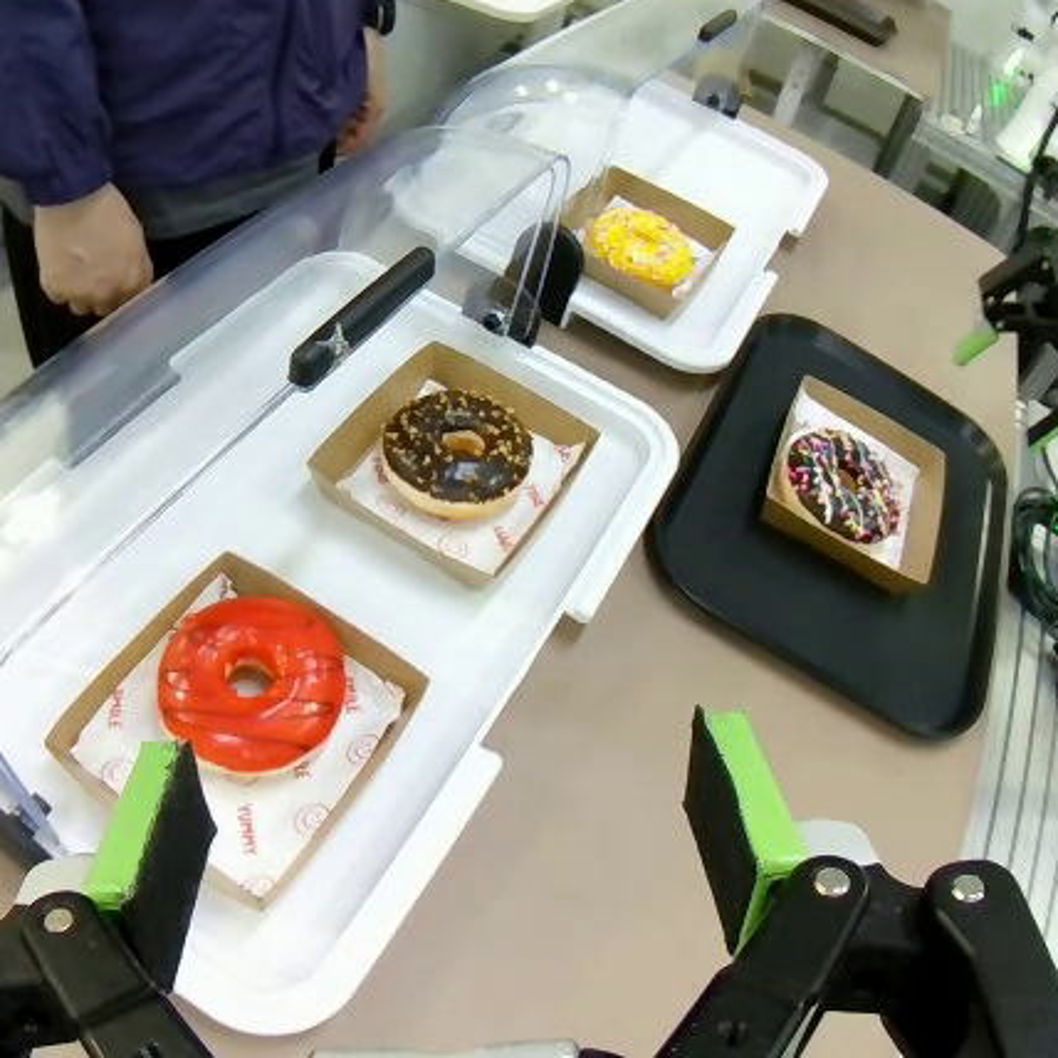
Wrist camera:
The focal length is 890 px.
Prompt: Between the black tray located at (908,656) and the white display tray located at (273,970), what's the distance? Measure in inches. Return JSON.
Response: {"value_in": 17.2}

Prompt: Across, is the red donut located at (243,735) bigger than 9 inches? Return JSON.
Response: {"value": false}

